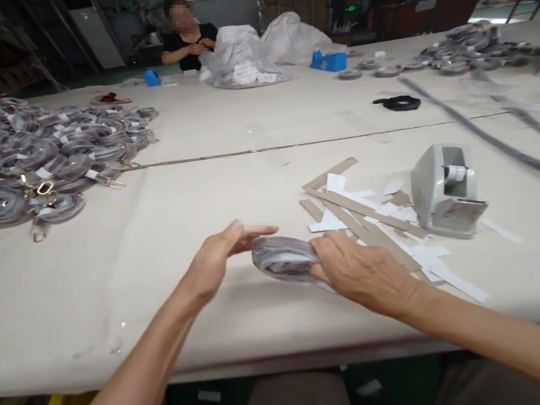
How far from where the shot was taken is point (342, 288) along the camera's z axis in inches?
11.81

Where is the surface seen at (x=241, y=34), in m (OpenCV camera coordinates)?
(-0.124, -1.014, 1.038)

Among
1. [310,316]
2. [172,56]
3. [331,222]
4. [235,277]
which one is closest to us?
[310,316]

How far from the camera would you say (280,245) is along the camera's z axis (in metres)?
0.310

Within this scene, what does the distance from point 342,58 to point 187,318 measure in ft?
4.793

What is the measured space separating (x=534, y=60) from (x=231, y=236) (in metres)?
1.403

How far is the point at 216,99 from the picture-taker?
1067 millimetres

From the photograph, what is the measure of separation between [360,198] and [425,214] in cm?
11.0

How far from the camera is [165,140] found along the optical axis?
793 millimetres

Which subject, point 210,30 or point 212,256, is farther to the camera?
point 210,30

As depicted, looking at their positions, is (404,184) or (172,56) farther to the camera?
(172,56)

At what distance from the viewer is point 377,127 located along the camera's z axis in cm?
75.6

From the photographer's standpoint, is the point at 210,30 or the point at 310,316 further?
the point at 210,30

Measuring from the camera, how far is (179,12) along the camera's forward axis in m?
1.278

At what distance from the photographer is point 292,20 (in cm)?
124.6

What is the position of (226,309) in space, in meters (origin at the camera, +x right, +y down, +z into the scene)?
(-0.066, 0.203, 0.396)

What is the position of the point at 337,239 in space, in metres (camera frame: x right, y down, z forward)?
(0.076, 0.054, 0.318)

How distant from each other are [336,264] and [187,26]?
2052 mm

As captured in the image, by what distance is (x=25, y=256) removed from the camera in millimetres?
475

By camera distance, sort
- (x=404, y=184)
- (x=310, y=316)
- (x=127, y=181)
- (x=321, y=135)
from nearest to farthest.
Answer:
(x=310, y=316), (x=404, y=184), (x=127, y=181), (x=321, y=135)

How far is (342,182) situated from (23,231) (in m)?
0.716

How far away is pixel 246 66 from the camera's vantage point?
107.5 centimetres

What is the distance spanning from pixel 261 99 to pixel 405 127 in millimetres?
561
